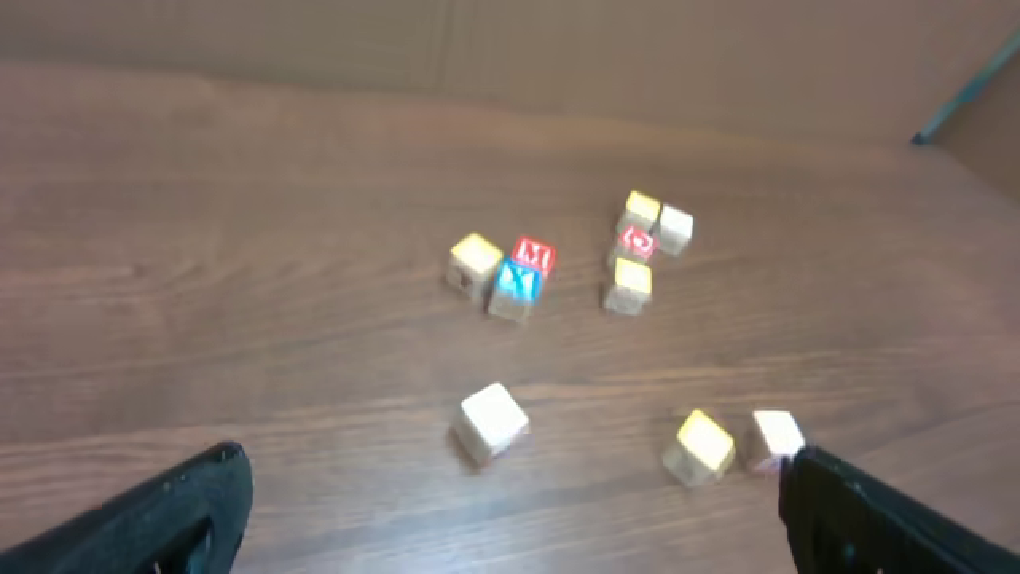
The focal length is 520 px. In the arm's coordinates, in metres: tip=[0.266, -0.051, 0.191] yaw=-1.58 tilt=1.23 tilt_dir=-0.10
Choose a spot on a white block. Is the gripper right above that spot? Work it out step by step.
White block: pixel (490, 423)
Where the gripper would land: below the picture
Gap right in the picture ~ 0.033 m
Gap up in the picture ~ 0.108 m
Picture right, in the arm's axes = (cos(yaw), sin(yaw)) = (cos(-1.58), sin(-1.58)) = (-0.009, -1.000)
Picture up, in the arm's axes = (-sin(yaw), cos(yaw)) = (1.000, -0.009)
Move = gap right * picture right + gap up * picture up = 0.033 * (-0.009, -1.000) + 0.108 * (1.000, -0.009) = (0.108, -0.034) m
Goal = tip + move = (0.266, -0.051) + (0.108, -0.034) = (0.374, -0.085) m
Distance to move = sqrt(0.108**2 + (-0.034)**2) = 0.113 m
Lined up (within 0.02 m)? 0.113 >= 0.02, so no
